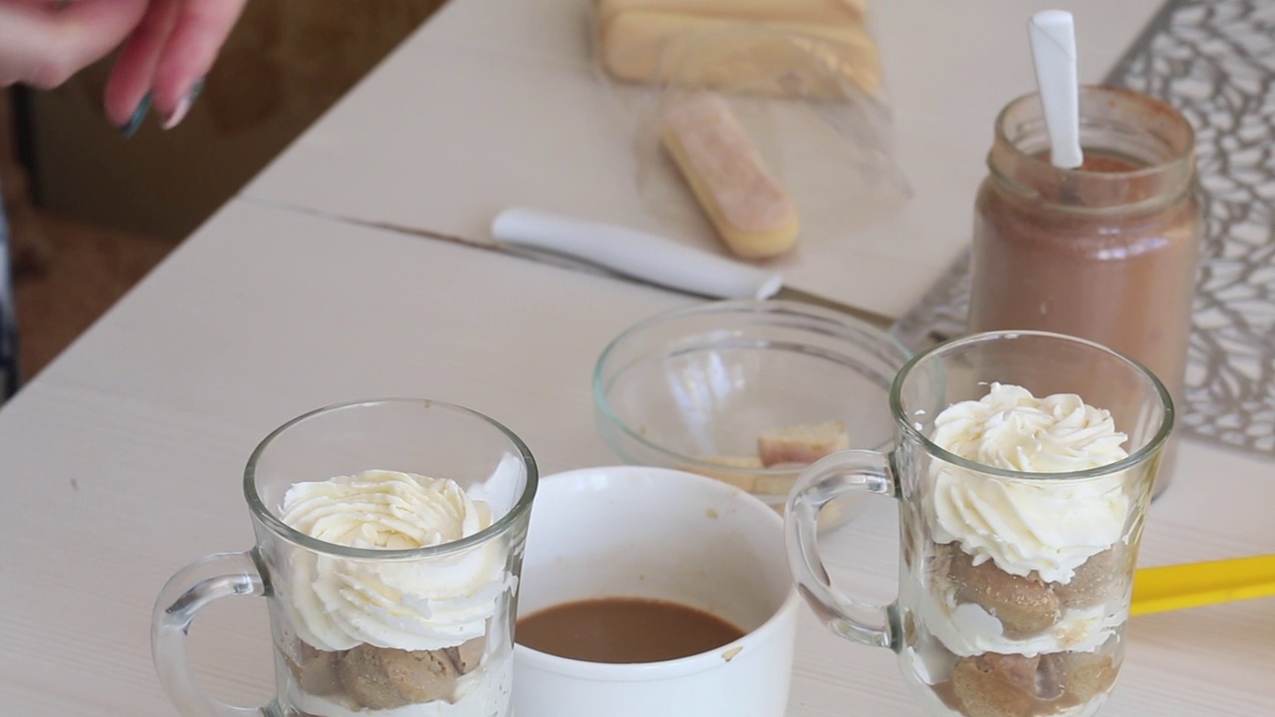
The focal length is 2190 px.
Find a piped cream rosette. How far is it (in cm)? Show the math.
Position in the image: (391, 584)
Endpoints: (285, 522), (511, 586)
Apparent span = √((511 - 285)² + (586 - 522)²) = 235 px
True span ≈ 5.7 cm
Depth = focal length × true span / apparent span = 2190 × 5.7 / 235 = 53.1 cm
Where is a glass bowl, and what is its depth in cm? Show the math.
Position in the image: (746, 388)
Endpoints: (596, 398), (893, 375)
Apparent span = √((893 - 596)² + (398 - 375)²) = 298 px
True span ≈ 10.2 cm
Depth = focal length × true span / apparent span = 2190 × 10.2 / 298 = 75.0 cm
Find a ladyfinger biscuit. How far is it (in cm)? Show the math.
Position in the image: (774, 57)
Endpoints: (601, 44), (879, 64)
Apparent span = √((879 - 601)² + (64 - 44)²) = 279 px
True span ≈ 11.9 cm
Depth = focal length × true span / apparent span = 2190 × 11.9 / 279 = 93.4 cm
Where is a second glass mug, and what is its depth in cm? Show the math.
Position in the image: (369, 591)
Endpoints: (173, 698), (533, 468)
Apparent span = √((533 - 173)² + (698 - 468)²) = 427 px
True span ≈ 10.4 cm
Depth = focal length × true span / apparent span = 2190 × 10.4 / 427 = 53.3 cm
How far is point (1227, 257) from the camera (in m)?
0.82
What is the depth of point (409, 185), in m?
0.88
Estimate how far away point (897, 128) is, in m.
0.92
